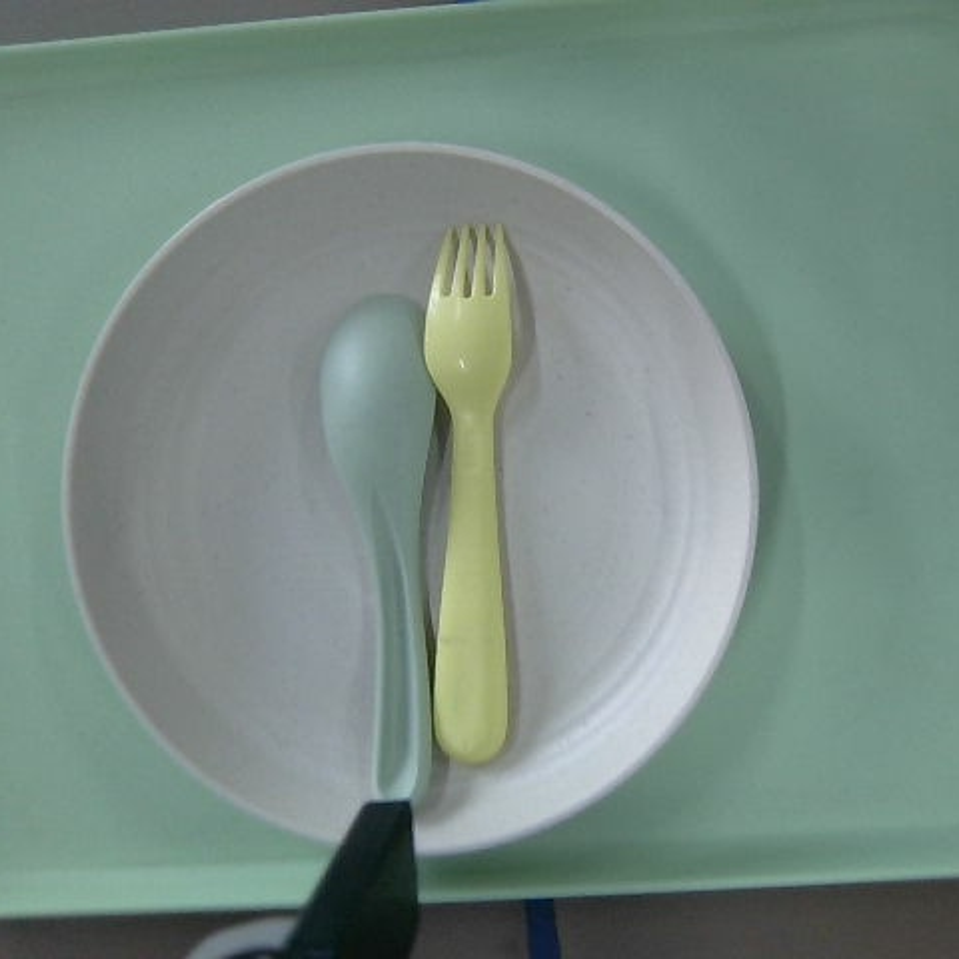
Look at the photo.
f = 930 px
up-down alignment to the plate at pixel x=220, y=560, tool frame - 20 millimeters up.
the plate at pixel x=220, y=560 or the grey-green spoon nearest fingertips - The grey-green spoon.
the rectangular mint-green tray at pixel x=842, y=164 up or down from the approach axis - Up.
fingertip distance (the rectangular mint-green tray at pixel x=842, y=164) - 206 millimeters.
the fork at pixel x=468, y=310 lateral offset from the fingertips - 58 millimeters left.
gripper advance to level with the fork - 120 millimeters.
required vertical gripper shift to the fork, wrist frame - 96 millimeters up.
